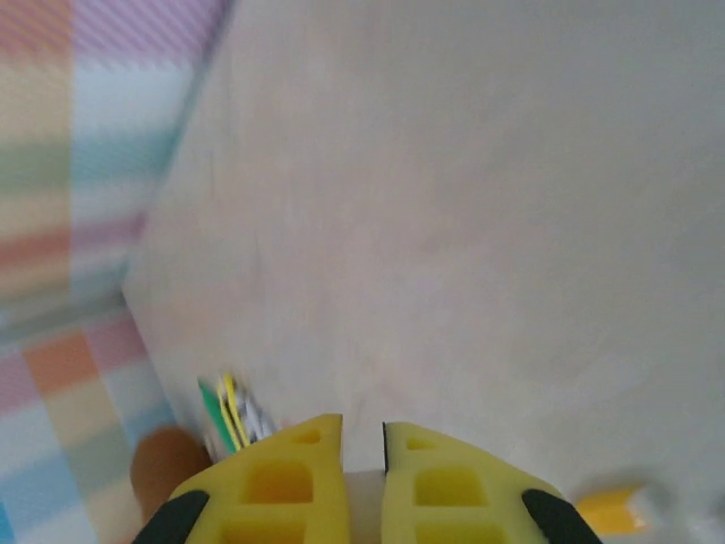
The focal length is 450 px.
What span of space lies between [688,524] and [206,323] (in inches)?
16.93

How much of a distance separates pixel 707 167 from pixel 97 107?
0.368m

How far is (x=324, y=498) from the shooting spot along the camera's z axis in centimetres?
6.2

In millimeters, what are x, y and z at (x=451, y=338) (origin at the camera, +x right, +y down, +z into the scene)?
(46, 31, 216)

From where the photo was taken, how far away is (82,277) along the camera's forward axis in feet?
2.091

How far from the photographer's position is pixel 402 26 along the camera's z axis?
18.3cm

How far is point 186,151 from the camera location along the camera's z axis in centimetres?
38.5

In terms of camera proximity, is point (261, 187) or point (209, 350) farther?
point (209, 350)

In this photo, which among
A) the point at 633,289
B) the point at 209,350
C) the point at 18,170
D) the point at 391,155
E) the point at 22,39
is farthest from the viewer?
the point at 209,350

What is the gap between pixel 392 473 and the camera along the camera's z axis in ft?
0.219

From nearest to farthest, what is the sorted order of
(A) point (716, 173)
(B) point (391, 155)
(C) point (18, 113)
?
(A) point (716, 173) → (B) point (391, 155) → (C) point (18, 113)

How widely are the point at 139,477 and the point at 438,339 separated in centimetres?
55.4

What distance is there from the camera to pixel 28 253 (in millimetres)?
493

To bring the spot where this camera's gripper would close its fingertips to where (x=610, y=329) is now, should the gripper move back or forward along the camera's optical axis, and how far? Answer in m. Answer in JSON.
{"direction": "forward", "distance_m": 0.064}

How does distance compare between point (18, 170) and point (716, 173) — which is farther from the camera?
point (18, 170)

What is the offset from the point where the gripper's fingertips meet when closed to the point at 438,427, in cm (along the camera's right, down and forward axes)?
(4.3, 5.0, 15.1)

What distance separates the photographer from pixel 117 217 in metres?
0.510

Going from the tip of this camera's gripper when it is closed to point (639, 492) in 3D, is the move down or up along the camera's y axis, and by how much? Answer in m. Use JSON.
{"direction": "down", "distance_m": 0.048}

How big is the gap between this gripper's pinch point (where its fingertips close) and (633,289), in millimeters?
110

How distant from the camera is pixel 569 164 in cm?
15.0

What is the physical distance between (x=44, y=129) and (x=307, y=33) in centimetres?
22.7

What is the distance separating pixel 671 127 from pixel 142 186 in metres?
0.467

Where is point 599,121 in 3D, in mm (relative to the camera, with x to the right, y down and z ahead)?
(77, -48, 139)

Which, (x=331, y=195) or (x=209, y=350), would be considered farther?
(x=209, y=350)

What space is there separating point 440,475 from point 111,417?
2.738 ft

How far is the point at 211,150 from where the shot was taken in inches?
13.69

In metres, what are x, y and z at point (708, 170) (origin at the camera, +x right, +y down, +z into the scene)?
(0.098, -0.029, 0.123)
